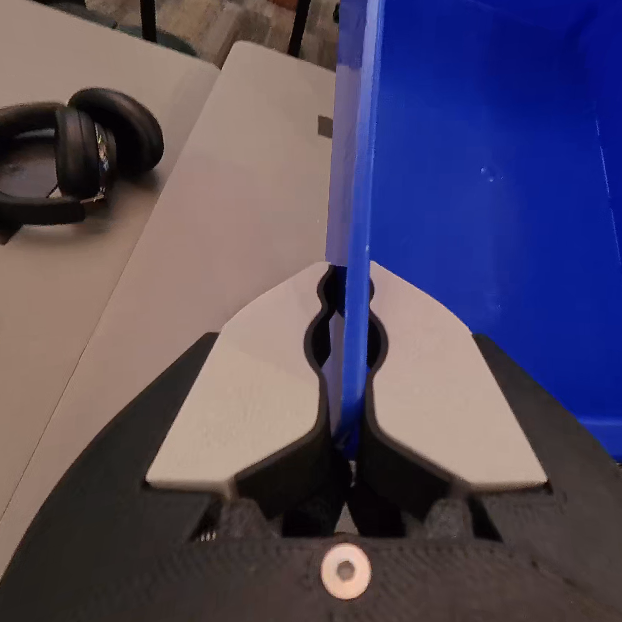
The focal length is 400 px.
The spot at (22, 365) is how far from the camera? (in cm) Leave out the unit.
33.4
The spot at (294, 209) is how far from the camera? (in cm) Leave out the unit.
43.5
The spot at (362, 280) is how far from the camera? (in cm) Leave out the unit.
9.8
The spot at (499, 232) is how far from the camera? (in cm) Leave out the unit.
21.1
The spot at (480, 277) is how far from the camera? (in cm) Leave out the unit.
20.3
The spot at (325, 424) is how far from the camera? (in cm) Leave out the unit.
7.4
